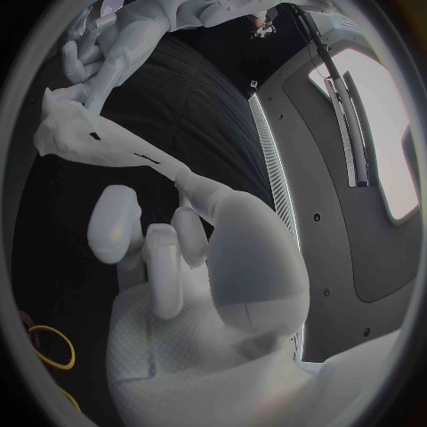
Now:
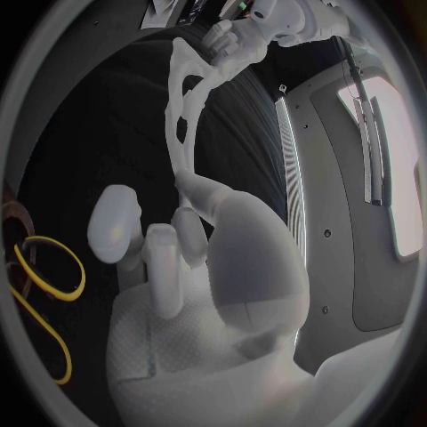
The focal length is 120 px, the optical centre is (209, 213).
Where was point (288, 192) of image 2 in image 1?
[272, 187]
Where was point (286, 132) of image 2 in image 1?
[263, 126]
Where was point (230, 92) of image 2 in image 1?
[199, 101]
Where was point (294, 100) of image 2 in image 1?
[267, 93]
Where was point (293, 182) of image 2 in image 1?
[275, 176]
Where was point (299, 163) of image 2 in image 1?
[279, 155]
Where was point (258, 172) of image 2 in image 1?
[238, 176]
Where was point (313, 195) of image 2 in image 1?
[297, 183]
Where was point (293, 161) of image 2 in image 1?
[273, 155]
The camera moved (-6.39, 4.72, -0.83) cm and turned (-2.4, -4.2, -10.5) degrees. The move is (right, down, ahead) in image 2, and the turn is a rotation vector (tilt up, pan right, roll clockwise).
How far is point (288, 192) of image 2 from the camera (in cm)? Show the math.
In image 1: (272, 187)
Lens distortion: too large to triangulate
Estimated depth ≈ 144.4 cm
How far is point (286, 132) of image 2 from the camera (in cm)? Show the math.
In image 1: (263, 126)
Lens distortion: too large to triangulate
Estimated depth ≈ 160.6 cm
